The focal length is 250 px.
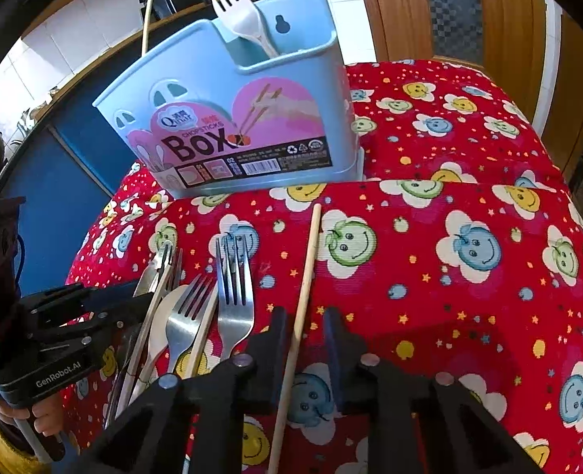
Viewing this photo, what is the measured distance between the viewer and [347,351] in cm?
8.0

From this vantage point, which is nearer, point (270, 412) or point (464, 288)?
point (270, 412)

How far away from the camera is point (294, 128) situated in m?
0.134

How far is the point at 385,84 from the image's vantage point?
0.245 metres

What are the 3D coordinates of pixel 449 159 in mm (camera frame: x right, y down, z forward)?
(119, -61, 154)

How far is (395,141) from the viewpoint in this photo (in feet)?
0.623

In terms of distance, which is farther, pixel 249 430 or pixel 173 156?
pixel 173 156

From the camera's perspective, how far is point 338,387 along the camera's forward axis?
6.7 centimetres

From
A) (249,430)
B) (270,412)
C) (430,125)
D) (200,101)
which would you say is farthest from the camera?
(430,125)

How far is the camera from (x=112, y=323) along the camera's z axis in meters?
0.123

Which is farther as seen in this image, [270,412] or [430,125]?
[430,125]

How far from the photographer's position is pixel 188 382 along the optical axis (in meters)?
0.067

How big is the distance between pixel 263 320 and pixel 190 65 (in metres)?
0.148

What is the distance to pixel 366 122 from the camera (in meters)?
0.216

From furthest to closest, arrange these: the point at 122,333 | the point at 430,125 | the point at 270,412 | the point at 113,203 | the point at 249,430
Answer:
the point at 113,203 > the point at 430,125 > the point at 122,333 > the point at 249,430 > the point at 270,412

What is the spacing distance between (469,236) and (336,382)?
0.344ft

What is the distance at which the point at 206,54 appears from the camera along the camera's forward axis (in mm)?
96

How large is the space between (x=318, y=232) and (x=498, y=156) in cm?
16.5

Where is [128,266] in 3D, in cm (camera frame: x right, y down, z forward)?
(-15.9, 2.7, 20.3)

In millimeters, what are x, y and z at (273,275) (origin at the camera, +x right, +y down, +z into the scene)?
(-11, 23, 145)

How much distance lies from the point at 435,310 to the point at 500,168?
5.14 inches

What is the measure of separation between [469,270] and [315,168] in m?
0.112

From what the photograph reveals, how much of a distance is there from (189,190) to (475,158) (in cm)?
24.5
